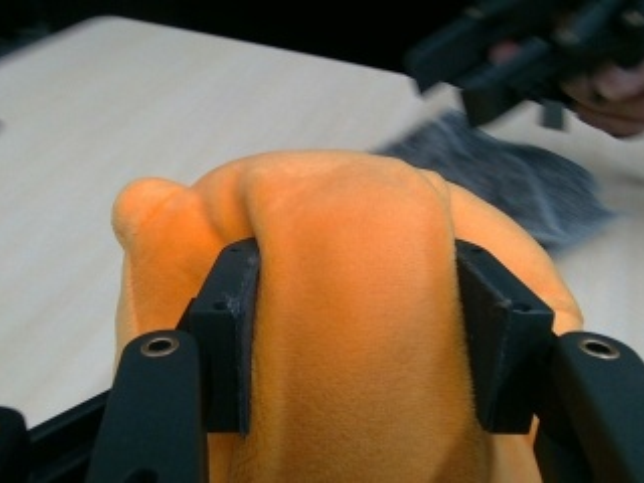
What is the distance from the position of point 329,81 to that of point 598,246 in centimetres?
26.4

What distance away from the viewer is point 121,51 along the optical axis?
1.488 feet

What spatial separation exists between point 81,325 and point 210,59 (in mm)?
315

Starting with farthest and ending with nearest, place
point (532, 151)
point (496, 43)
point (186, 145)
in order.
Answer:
point (186, 145), point (532, 151), point (496, 43)

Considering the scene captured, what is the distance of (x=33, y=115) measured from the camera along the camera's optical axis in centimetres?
36.5

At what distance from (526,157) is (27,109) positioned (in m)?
0.403

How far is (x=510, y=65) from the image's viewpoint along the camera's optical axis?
0.599ft

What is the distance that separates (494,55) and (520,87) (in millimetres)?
55

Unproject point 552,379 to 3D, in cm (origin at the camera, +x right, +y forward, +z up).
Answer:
(3.5, 6.7, -2.1)

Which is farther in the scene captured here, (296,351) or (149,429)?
(296,351)

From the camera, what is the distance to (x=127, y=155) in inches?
12.83

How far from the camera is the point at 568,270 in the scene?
10.10 inches

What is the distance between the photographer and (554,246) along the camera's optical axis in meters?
0.256

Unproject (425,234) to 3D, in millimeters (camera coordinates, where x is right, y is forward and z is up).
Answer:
(19, 82, 1)

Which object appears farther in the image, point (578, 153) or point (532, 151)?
point (578, 153)

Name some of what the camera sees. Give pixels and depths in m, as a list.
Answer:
- orange plush (349, 202): 0.084 m

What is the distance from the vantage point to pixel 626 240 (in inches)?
10.77

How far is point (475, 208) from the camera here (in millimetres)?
109
